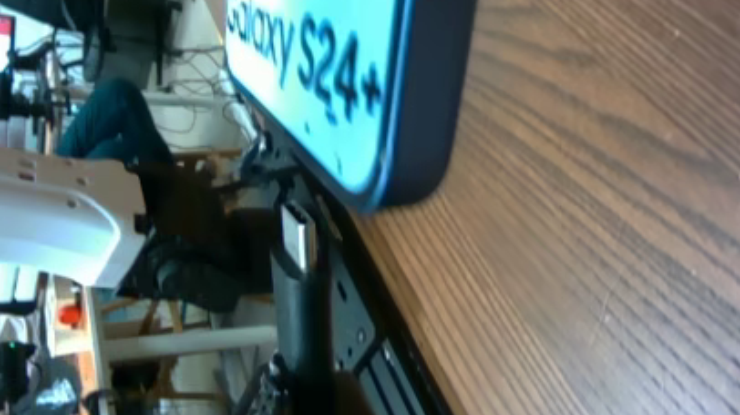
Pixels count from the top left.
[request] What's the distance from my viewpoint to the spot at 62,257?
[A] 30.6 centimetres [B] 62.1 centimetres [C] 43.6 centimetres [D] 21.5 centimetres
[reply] A
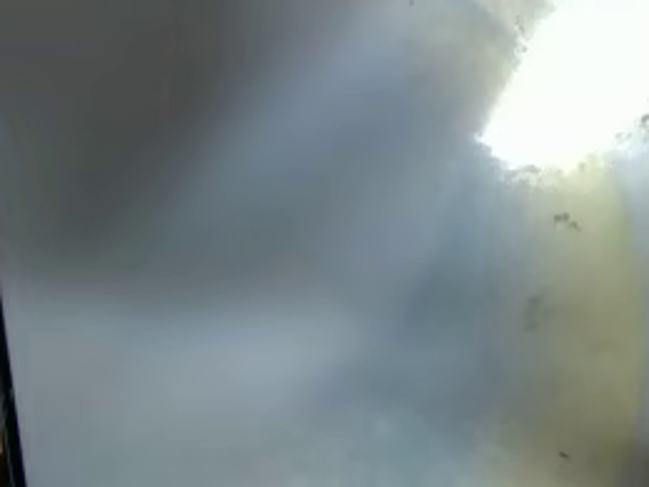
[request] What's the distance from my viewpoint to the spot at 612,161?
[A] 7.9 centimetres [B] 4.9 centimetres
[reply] A
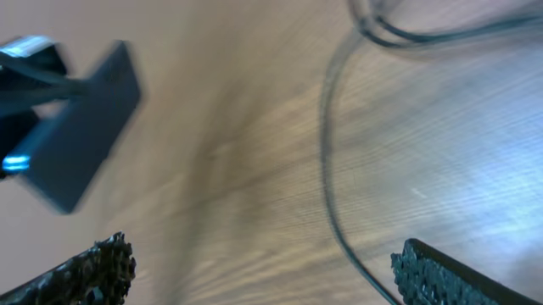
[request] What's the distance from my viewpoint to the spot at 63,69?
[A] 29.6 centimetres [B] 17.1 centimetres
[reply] A
